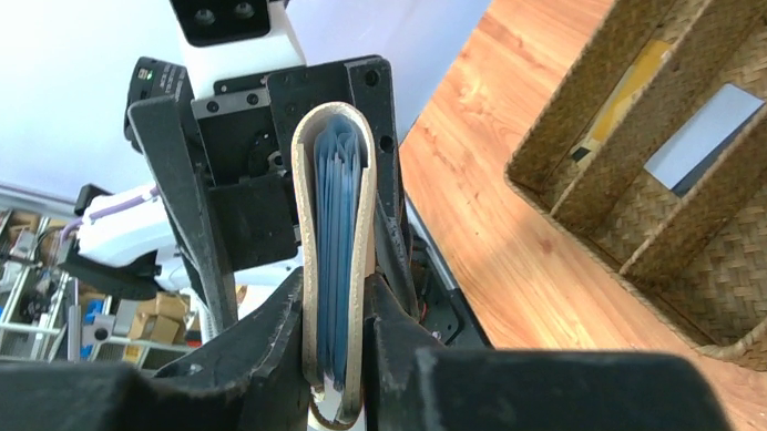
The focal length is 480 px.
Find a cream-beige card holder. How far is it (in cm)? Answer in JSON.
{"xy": [334, 145], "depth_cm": 12.4}
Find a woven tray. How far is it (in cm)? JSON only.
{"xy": [726, 273], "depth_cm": 33.9}
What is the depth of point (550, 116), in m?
0.454
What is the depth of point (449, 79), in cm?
70.8
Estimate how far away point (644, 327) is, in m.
0.379
